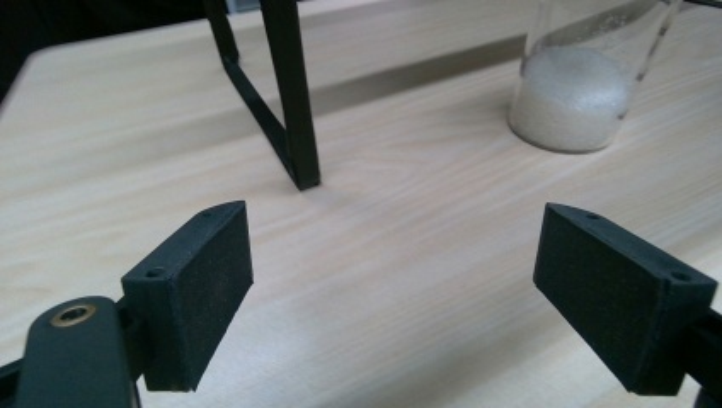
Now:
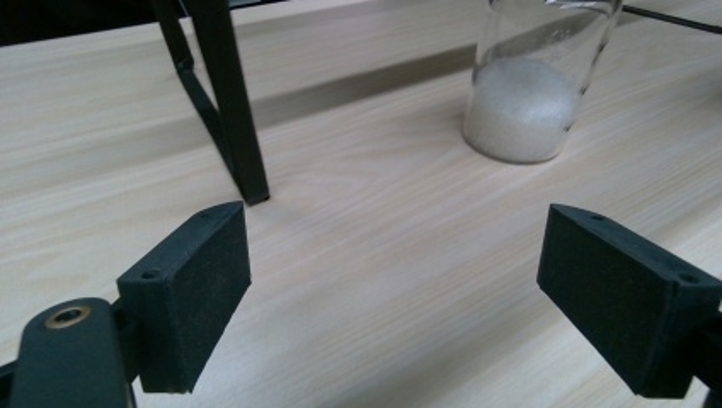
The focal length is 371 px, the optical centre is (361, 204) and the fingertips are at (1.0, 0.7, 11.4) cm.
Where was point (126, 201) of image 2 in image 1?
[183, 185]
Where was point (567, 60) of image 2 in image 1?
[622, 48]
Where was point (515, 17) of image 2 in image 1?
[569, 6]
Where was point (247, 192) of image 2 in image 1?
[300, 178]
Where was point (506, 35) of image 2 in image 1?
[558, 24]
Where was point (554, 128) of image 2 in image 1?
[607, 116]
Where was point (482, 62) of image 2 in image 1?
[531, 52]
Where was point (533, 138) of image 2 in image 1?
[585, 127]
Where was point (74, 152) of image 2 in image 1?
[131, 140]
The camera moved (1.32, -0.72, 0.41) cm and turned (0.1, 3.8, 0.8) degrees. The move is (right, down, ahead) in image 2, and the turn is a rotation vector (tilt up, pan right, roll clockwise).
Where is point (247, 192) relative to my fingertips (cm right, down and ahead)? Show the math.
Same point in image 1: (300, 178)
Lens distortion: small
Corrected for the turn = (300, 178) rotated by (-0.1, -3.8, -0.8) degrees = (274, 179)
Shift in x = 274 - 247 = 27 px
Pixels from centre = 274 - 361 = -87 px
Depth = (focal length * move right - pixels from centre * move ahead) / shift = (371 * 1.32 - (-87) * 0.41) / 27 = (489.72 - (-35.67)) / 27 = 525.39 / 27 = 19.5 cm
Right of the camera = (x - centre x) * depth / focal length = (247 - 361) * 19.5 / 371 = -6.0 cm
Down from the camera = (y - centre y) * depth / focal length = (192 - 204) * 19.5 / 371 = -0.6 cm
From the fingertips = (right, down, depth) - fingertips = (-6.0, -0.6, 19.5) - (1.0, 0.7, 11.4) = (-7.0, -1.3, 8.1) cm
Between the fingers? no
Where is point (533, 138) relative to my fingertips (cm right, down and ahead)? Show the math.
Same point in image 1: (585, 127)
Lens distortion: small
Corrected for the turn = (585, 127) rotated by (-0.1, -3.8, -0.8) degrees = (552, 128)
Shift in x = 552 - 533 = 19 px
Pixels from centre = 552 - 361 = 191 px
Depth = (focal length * move right - pixels from centre * move ahead) / shift = (371 * 1.32 - 191 * 0.41) / 19 = (489.72 - 78.31) / 19 = 411.41 / 19 = 21.7 cm
Right of the camera = (x - centre x) * depth / focal length = (533 - 361) * 21.7 / 371 = 10.1 cm
Down from the camera = (y - centre y) * depth / focal length = (138 - 204) * 21.7 / 371 = -3.9 cm
From the fingertips = (right, down, depth) - fingertips = (10.1, -3.9, 21.7) - (1.0, 0.7, 11.4) = (9.1, -4.6, 10.3) cm
Between the fingers? no
